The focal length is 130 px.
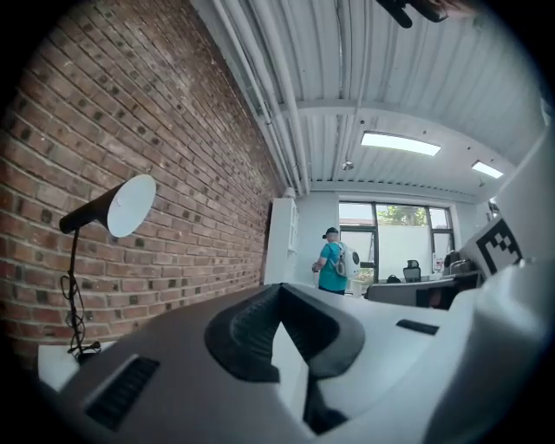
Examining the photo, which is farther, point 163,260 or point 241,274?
point 241,274

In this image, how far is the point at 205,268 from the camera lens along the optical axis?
0.717m

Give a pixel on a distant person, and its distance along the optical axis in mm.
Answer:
(332, 264), 1697 mm

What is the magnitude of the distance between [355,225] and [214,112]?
10.271ft

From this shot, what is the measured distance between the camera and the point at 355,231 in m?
2.725

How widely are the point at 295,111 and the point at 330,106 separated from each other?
0.426 meters

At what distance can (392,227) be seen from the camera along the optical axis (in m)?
2.522

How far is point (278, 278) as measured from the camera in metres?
1.421

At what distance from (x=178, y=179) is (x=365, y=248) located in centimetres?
330.6

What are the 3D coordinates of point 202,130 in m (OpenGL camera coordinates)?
(-0.442, 0.529, -0.612)

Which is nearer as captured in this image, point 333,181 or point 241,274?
point 241,274

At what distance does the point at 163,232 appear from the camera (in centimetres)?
47.0

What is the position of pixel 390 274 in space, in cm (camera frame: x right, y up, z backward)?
(251.6, -120.2, -228.5)

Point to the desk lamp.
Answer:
(130,205)

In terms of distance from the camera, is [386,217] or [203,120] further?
[386,217]

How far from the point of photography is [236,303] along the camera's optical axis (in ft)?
0.235

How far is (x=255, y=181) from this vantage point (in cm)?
131.6

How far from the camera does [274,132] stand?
132.9 centimetres

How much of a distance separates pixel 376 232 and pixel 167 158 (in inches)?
138.36
